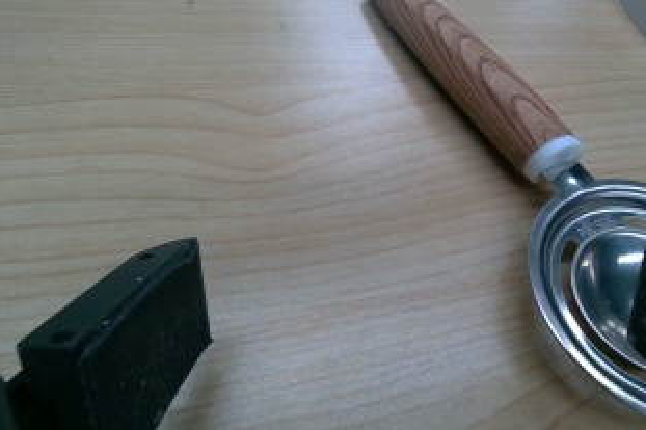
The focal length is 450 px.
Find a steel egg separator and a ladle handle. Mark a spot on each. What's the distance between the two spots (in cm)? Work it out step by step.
Steel egg separator: pixel (603, 217), depth ≈ 13.0 cm
Ladle handle: pixel (499, 100), depth ≈ 14.2 cm
Offset across the image ≈ 4.6 cm
Depth offset = 14.2 - 13.0 = 1.2 cm
Total distance = √(offset across the image² + depth offset²) = √(4.6² + 1.2²) = 4.8 cm
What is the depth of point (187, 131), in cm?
14.3
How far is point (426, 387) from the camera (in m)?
0.109
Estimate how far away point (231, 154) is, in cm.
14.0
